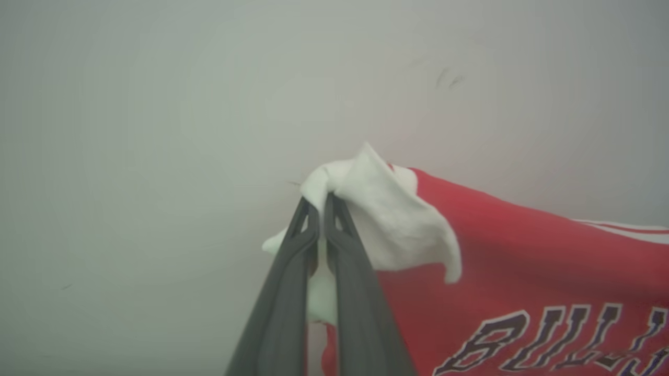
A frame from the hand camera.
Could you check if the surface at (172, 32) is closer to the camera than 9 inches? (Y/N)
Y
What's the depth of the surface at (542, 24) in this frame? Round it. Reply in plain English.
The surface at (542, 24) sits about 7 inches away.
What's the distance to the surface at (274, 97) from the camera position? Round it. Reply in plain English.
Estimated at 8 inches.
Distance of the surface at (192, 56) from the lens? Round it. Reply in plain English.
Close to 7 inches.
